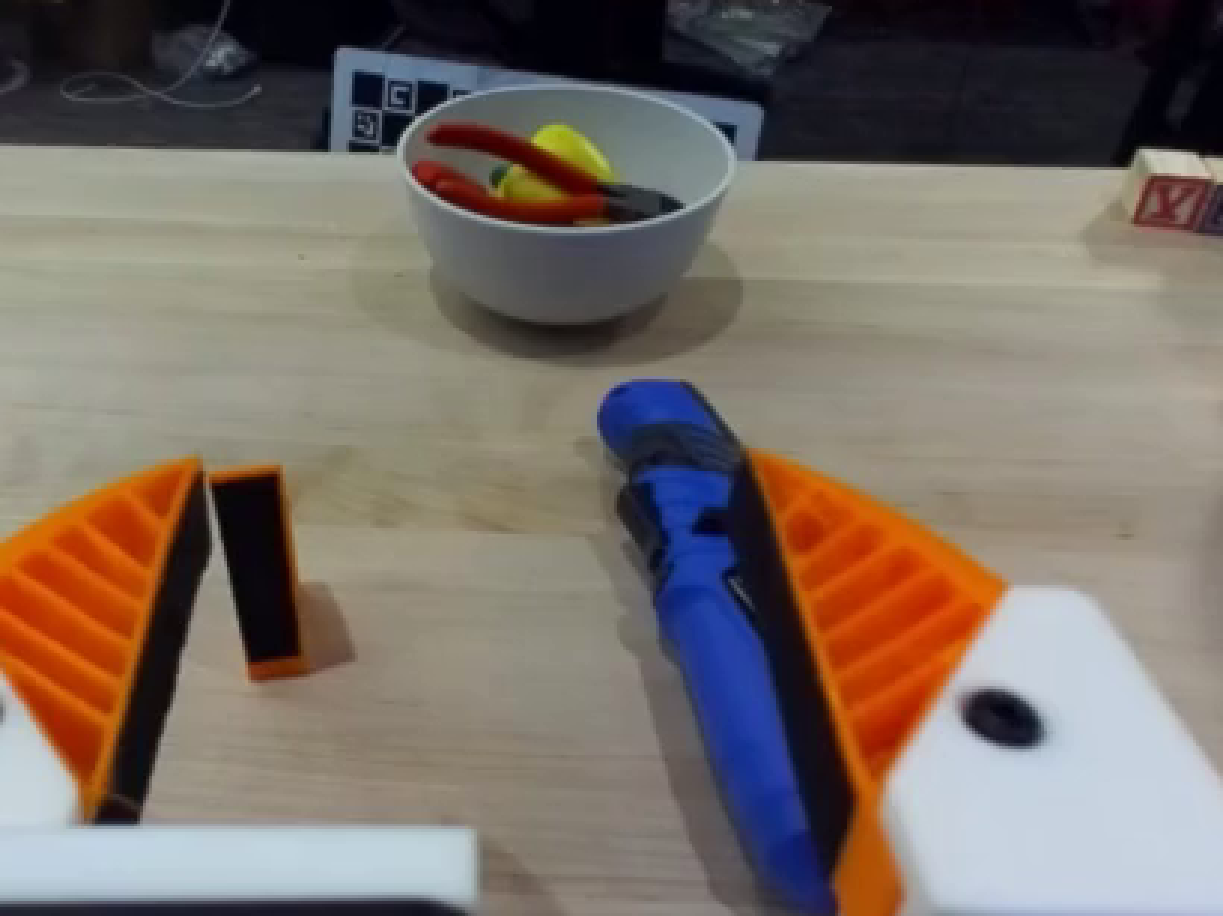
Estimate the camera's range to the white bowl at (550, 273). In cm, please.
~45.0 centimetres.

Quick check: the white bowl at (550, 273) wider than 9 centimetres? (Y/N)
Y.

